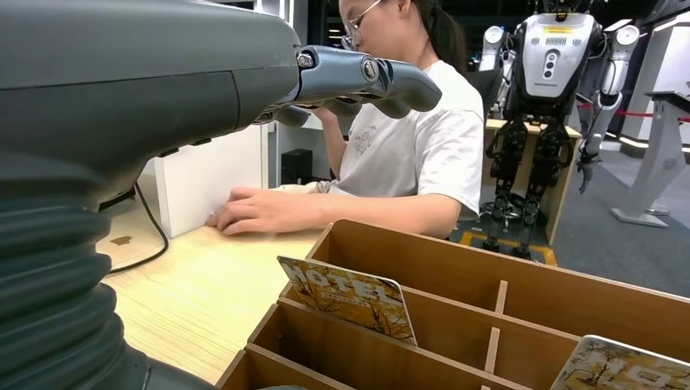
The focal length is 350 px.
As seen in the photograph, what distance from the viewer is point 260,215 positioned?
1.611 feet

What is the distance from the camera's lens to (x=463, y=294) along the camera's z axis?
0.190 metres

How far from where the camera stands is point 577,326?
0.169m

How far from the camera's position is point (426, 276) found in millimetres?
197
